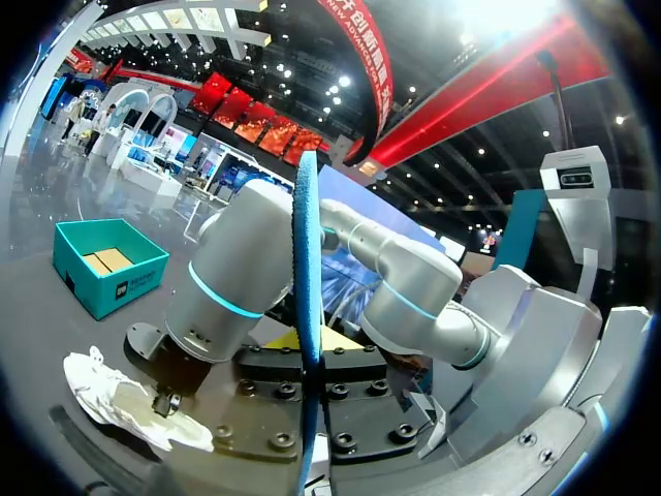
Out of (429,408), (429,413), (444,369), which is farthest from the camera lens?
(429,408)

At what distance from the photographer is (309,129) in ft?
23.692

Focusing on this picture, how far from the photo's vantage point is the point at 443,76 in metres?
3.119

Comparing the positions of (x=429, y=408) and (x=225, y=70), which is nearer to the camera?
(x=429, y=408)

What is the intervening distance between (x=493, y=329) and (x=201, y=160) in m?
8.430

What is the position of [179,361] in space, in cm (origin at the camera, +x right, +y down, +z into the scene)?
(-16.0, 13.0, 18.2)

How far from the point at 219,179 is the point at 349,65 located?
18.565ft

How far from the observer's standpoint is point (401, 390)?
2.203m

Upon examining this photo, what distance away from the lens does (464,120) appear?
3.103 m

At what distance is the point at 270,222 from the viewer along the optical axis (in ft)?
0.586

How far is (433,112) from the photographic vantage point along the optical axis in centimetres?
352.5

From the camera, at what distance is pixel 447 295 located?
0.302 metres

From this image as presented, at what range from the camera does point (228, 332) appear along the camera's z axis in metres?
0.186

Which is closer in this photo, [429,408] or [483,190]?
[429,408]

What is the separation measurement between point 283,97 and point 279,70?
147.0 centimetres

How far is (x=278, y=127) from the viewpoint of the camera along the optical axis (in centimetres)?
702.8

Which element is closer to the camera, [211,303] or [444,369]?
[211,303]

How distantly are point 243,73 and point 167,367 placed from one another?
879.3cm

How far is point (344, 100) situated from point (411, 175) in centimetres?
374.1

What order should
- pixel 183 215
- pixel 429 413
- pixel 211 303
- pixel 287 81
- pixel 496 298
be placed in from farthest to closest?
pixel 287 81
pixel 183 215
pixel 429 413
pixel 496 298
pixel 211 303

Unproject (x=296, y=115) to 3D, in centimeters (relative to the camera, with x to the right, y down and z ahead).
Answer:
(-90.9, -482.8, 702.4)

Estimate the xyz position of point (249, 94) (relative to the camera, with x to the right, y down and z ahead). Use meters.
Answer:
(-2.714, -5.702, 6.472)

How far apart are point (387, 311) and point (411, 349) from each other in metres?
0.088
